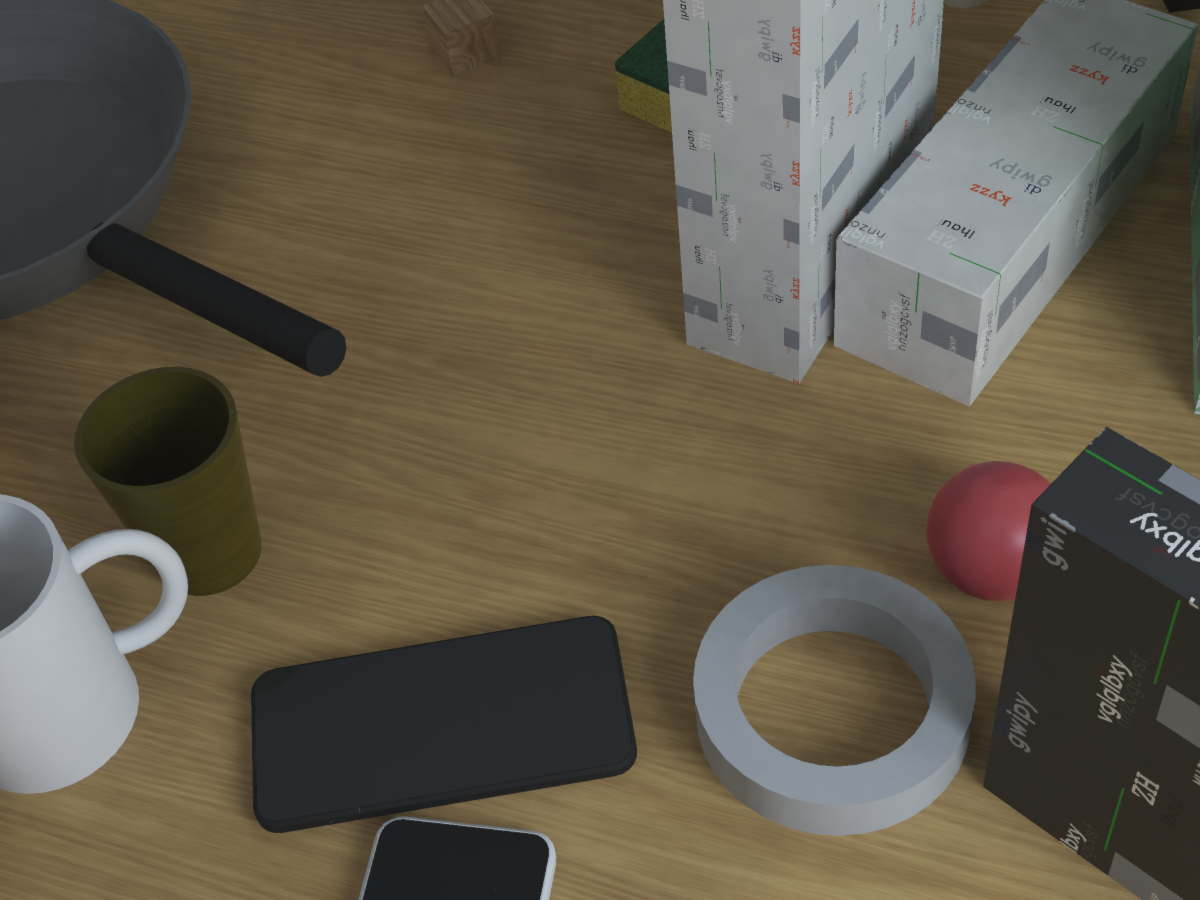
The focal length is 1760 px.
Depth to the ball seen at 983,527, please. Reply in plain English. From the lens, the ball seen at 983,527 is about 68.7 centimetres away.
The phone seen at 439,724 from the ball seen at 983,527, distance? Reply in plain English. The Euclidean distance from the phone seen at 439,724 to the ball seen at 983,527 measures 22.8 centimetres.
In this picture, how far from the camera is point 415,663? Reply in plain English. The camera sees point 415,663 at a depth of 72.0 centimetres.
